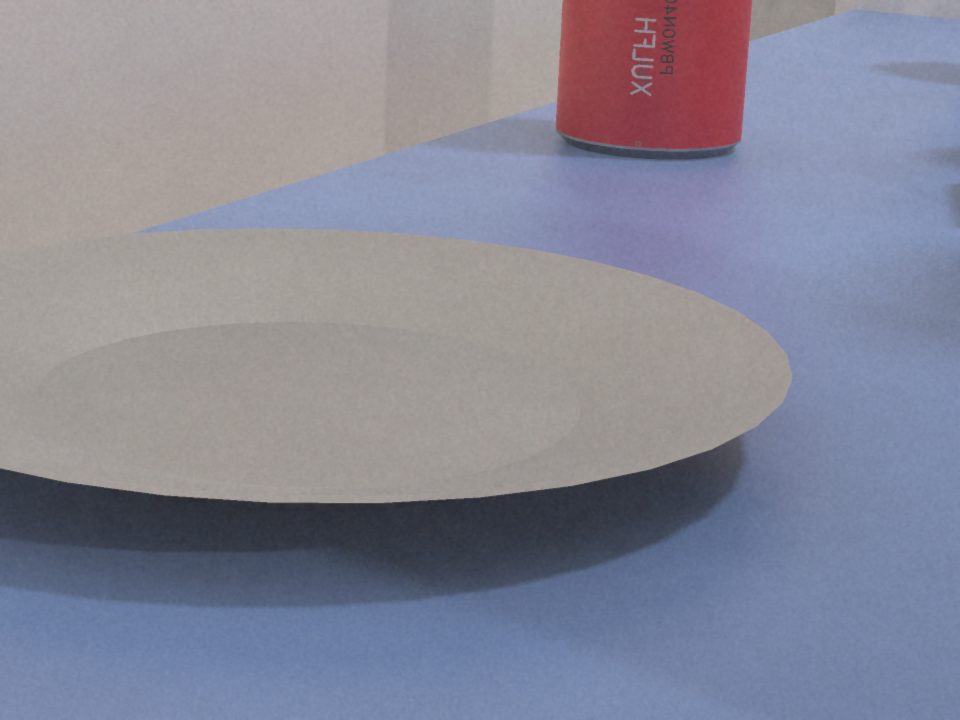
Q: How far does the plate at (359, 368) sit from the point at (694, 305)?
A. 8.6 centimeters B. 3.5 centimeters C. 2.3 centimeters D. 5.5 centimeters
A: A. 8.6 centimeters
Q: Distance, the point at (547, 96) to the point at (554, 14)?
A. 26.3 centimeters B. 4.4 centimeters C. 14.4 centimeters D. 7.9 centimeters
A: B. 4.4 centimeters
Q: distance from camera to the point at (694, 305)?
A. 248.5 centimeters B. 23.7 centimeters C. 51.9 centimeters D. 113.6 centimeters
A: C. 51.9 centimeters
Q: From where this photo was taken, how far away is the point at (554, 14)?
A. 110.8 centimeters B. 218.7 centimeters
A: A. 110.8 centimeters
Q: Less than 26 centimeters from the camera: is that where the plate at (359, 368) is?
A. No B. Yes
A: A. No
Q: Estimate the camera's range to the point at (146, 358).
A. 102.4 centimeters B. 50.0 centimeters
A: B. 50.0 centimeters
Q: how far away is the point at (547, 96) from the camera in this shot
A. 50.6 centimeters B. 111.7 centimeters C. 75.2 centimeters
A: B. 111.7 centimeters
Q: Estimate the distance from the camera to the point at (797, 362).
A. 37.2 centimeters B. 53.6 centimeters
A: B. 53.6 centimeters
